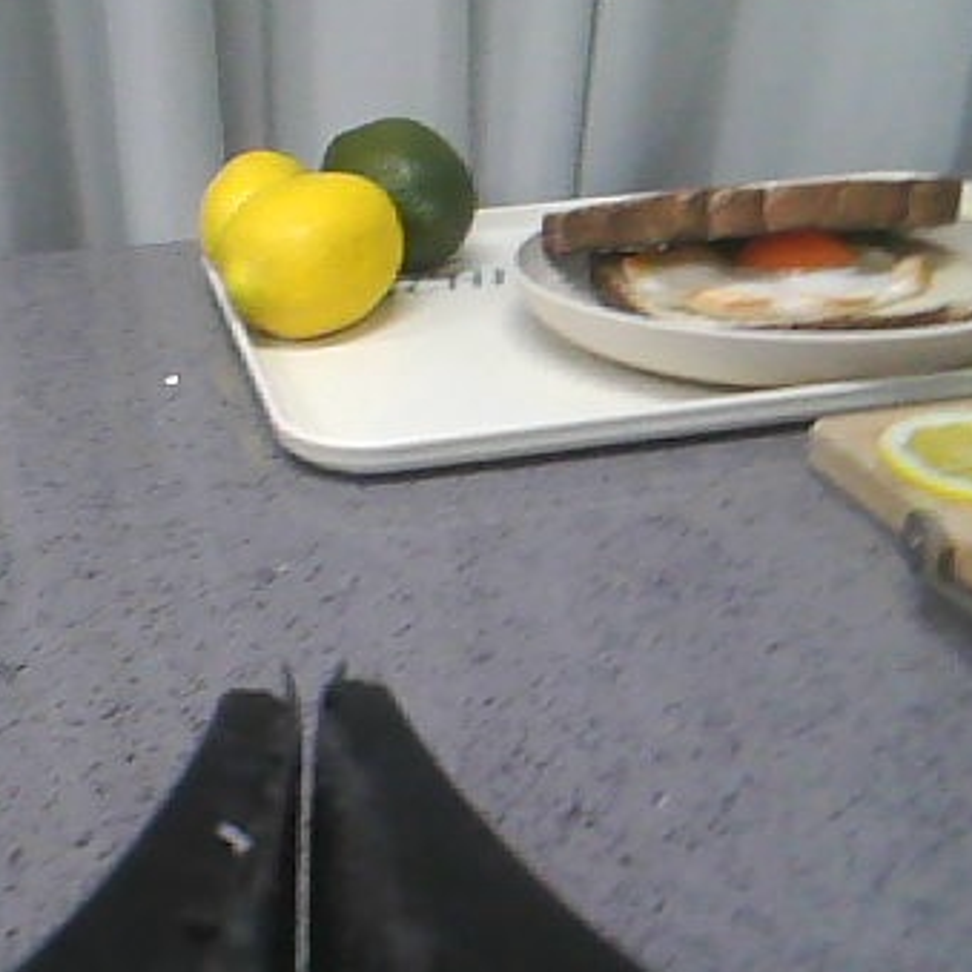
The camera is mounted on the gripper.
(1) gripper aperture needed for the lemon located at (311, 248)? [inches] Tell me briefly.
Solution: 3.0 inches or so.
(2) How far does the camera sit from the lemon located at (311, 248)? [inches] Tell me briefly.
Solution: About 21.1 inches.
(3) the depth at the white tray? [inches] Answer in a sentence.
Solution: Its depth is about 20.5 inches.
